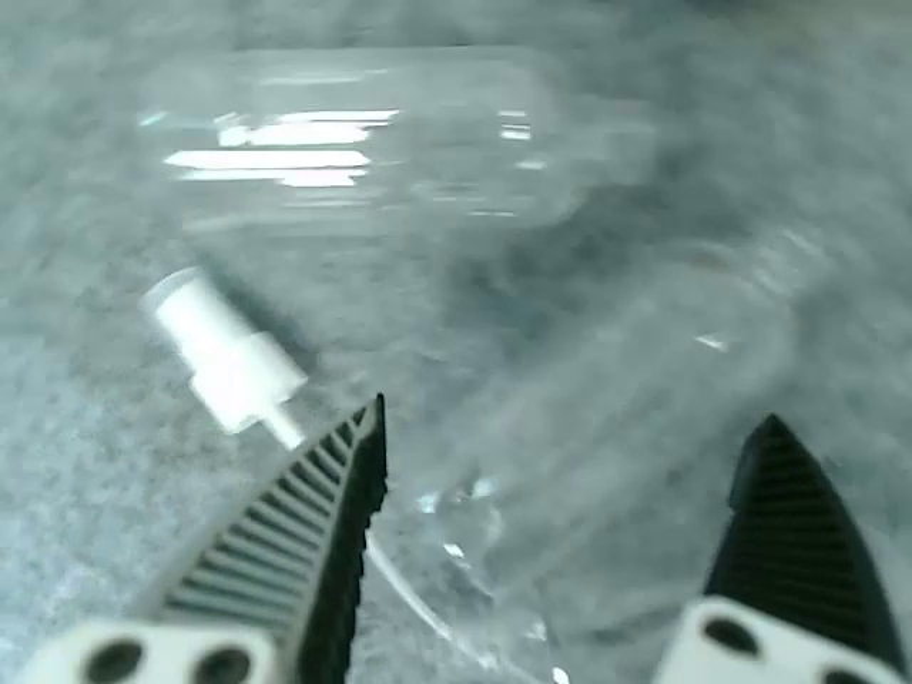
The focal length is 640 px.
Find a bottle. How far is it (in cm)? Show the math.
Position in the image: (311, 141)
Opposite edges: (152, 146), (653, 135)
Apparent size = √((653 - 152)² + (146 - 135)²) = 501 px
Physical size ≈ 13.7 cm
Depth = focal length · physical size / apparent size = 640 · 13.7 / 501 = 17.5 cm
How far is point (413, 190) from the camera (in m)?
0.17
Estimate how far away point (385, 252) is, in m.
0.17
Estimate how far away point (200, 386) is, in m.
0.17
